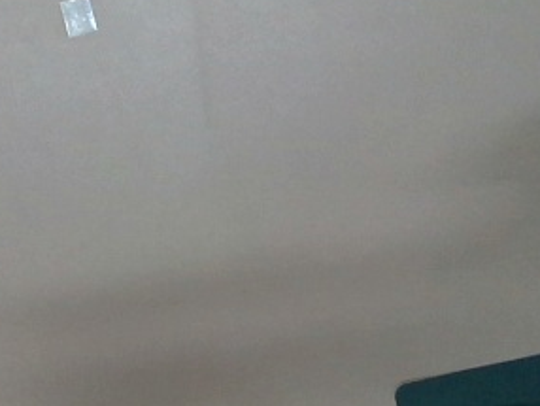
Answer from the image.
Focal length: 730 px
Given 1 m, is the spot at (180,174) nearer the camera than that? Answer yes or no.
Yes
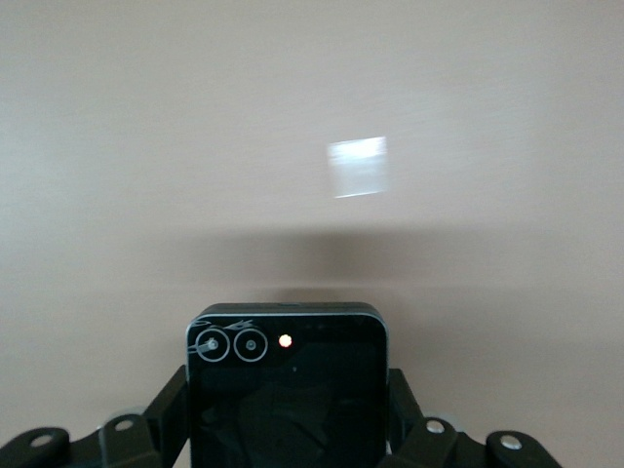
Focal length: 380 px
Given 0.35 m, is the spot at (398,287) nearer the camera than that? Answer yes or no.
Yes
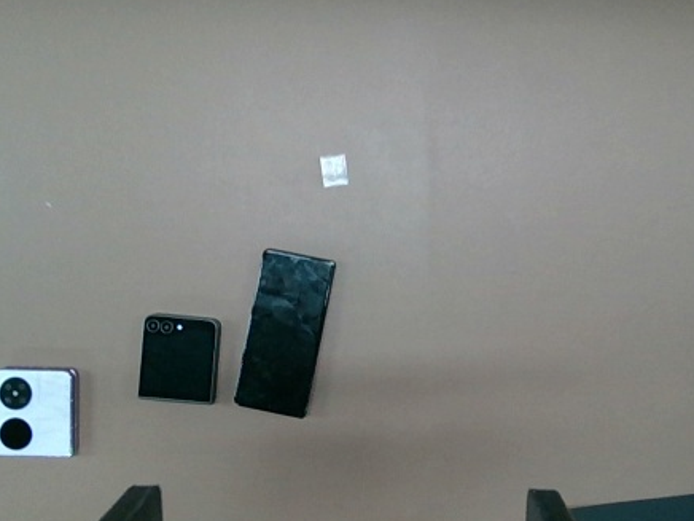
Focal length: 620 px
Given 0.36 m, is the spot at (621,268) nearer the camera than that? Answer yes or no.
No
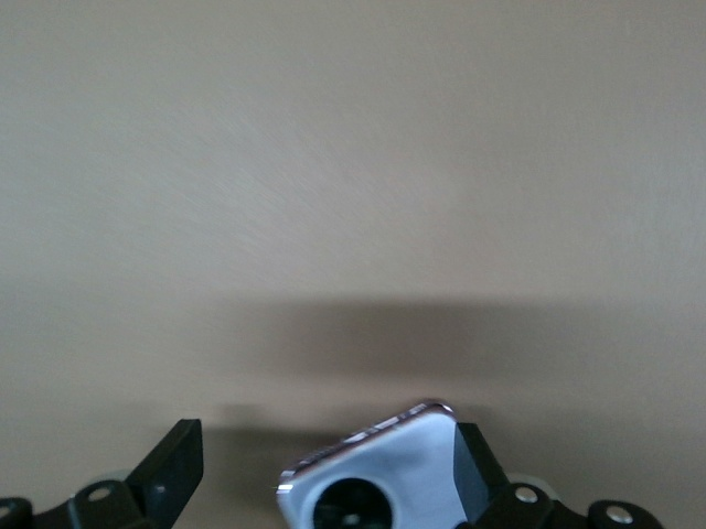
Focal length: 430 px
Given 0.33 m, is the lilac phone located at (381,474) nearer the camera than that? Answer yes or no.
Yes
